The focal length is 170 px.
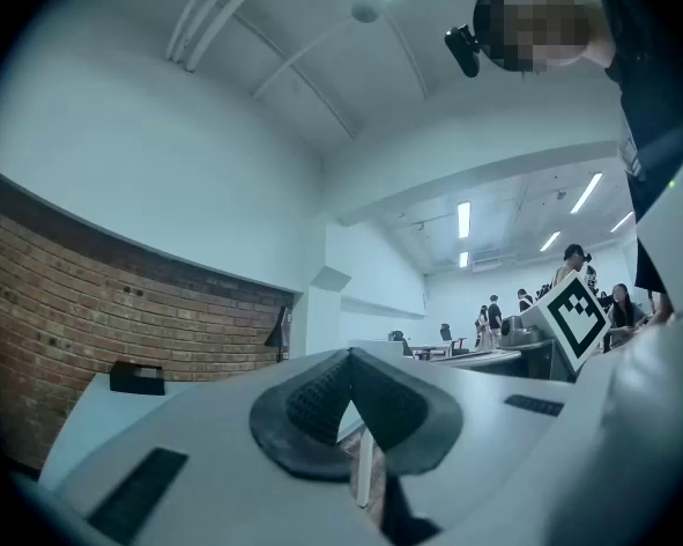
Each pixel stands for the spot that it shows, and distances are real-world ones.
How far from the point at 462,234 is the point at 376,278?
210.1cm

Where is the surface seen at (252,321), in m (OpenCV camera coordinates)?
(-0.626, 0.341, 1.144)

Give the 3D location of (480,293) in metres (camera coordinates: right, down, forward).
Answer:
(4.157, 0.654, 4.405)

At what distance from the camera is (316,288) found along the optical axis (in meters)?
1.456

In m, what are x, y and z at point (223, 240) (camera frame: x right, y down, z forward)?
(-0.714, -0.193, 0.936)

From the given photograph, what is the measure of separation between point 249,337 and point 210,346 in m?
0.265

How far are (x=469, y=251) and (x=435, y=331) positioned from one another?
102.16 inches

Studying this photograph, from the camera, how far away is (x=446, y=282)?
5017 mm

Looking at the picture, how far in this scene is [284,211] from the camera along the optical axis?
1373 mm

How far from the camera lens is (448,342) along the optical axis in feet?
10.416

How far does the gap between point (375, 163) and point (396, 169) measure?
0.267m

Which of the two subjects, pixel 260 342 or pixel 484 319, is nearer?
pixel 260 342

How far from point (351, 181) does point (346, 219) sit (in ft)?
1.273

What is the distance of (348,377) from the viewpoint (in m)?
0.104

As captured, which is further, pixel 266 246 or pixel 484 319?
pixel 484 319

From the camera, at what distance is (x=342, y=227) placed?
166.6 centimetres

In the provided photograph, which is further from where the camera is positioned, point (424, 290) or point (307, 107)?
point (424, 290)

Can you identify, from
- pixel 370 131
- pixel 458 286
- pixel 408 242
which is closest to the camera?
pixel 370 131

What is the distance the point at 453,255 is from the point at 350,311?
3.889 m

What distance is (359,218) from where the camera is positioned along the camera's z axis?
160.8cm

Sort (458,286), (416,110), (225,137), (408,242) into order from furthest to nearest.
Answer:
(458,286) > (408,242) > (416,110) > (225,137)

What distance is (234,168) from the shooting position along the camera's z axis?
39.75 inches

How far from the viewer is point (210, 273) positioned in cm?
96.0
